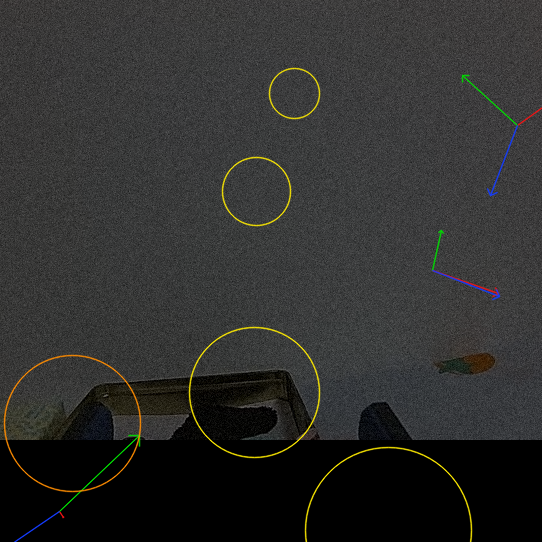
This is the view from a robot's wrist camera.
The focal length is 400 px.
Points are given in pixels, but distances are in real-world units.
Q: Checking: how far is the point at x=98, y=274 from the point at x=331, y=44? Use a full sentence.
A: In the real scene, the point at x=98, y=274 and the point at x=331, y=44 are separated by 359 mm, point to point.
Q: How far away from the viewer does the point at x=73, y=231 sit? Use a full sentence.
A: The point at x=73, y=231 has a depth from the camera of 387 mm.
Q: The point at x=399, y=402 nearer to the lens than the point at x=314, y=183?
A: yes
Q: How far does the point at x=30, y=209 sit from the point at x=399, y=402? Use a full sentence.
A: distance from the point at x=399, y=402 to the point at x=30, y=209 is roughly 437 mm
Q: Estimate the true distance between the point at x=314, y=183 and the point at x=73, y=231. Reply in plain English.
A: Straight-line distance, the point at x=314, y=183 to the point at x=73, y=231: 257 mm.
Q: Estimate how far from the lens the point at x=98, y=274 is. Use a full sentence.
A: Looking through the camera, the point at x=98, y=274 is about 392 mm away.
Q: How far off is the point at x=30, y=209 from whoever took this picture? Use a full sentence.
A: The camera sees the point at x=30, y=209 at a depth of 377 mm.
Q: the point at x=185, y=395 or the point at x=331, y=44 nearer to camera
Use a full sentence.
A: Between the point at x=185, y=395 and the point at x=331, y=44, the one more in the foreground is the point at x=185, y=395.
